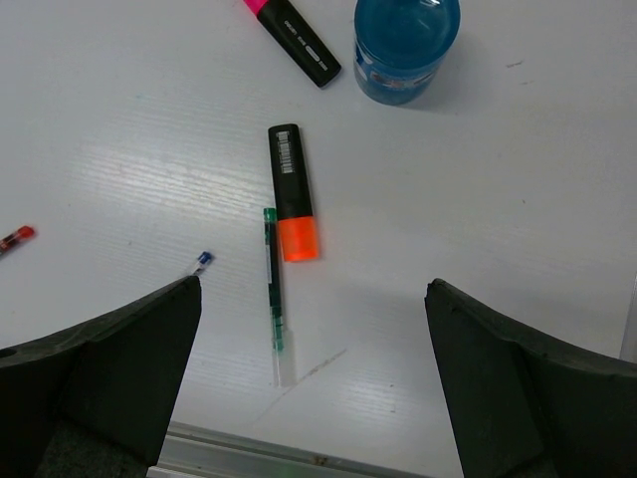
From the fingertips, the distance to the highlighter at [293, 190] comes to 157 millimetres.
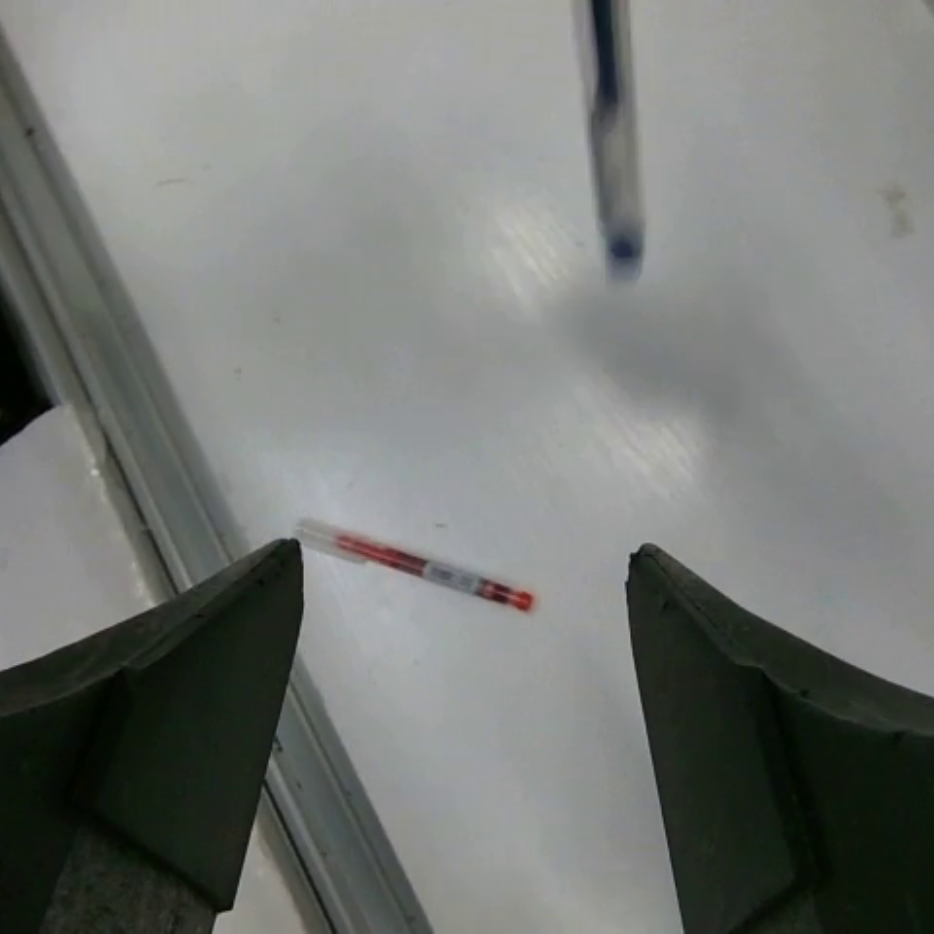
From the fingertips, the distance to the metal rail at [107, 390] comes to 423 millimetres.
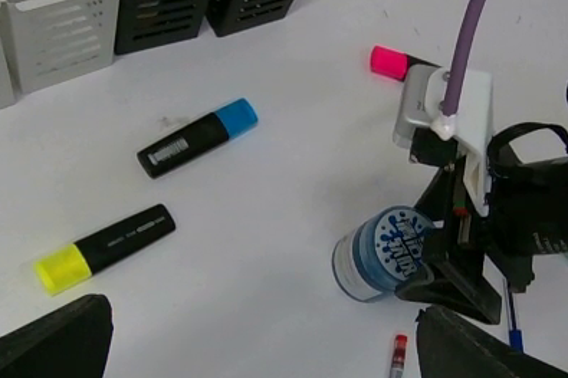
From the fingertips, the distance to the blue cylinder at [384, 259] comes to 282 millimetres.
